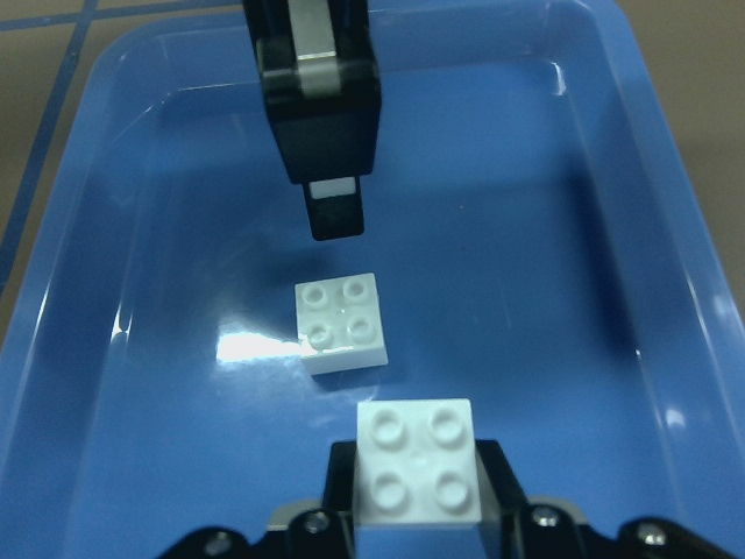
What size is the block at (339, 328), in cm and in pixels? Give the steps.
Real size ≈ 3.6 cm
Edge pixels: (332, 278), (346, 369)
Size in pixels = √((346 - 332)² + (369 - 278)²) = 92 px
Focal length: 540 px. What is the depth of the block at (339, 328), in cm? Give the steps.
Depth = focal length · real size / size in pixels = 540 · 3.6 / 92 = 21.1 cm
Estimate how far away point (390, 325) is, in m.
0.23
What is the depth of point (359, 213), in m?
0.22
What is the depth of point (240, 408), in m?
0.21
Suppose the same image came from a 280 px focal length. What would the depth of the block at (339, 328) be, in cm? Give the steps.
Depth = focal length · real size / size in pixels = 280 · 3.6 / 92 = 11.0 cm
